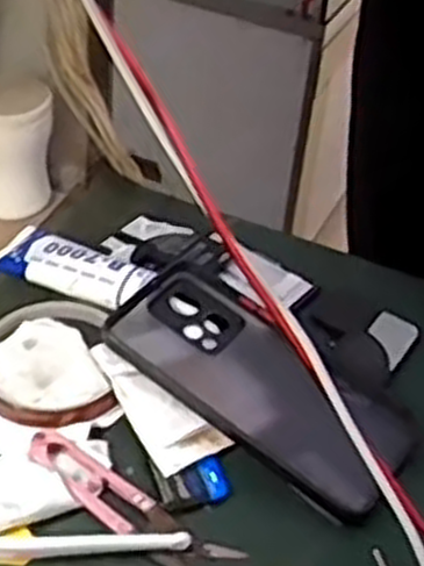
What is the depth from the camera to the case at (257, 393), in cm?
49.3
